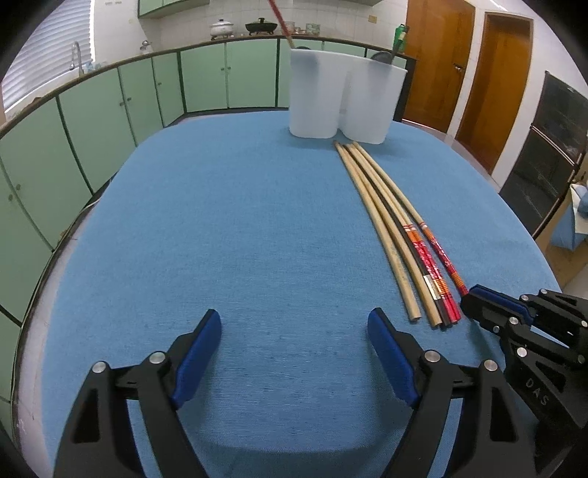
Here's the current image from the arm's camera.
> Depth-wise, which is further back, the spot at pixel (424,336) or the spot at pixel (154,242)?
spot at pixel (154,242)
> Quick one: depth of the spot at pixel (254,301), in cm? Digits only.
12.9
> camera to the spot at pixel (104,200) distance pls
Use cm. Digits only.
18.4
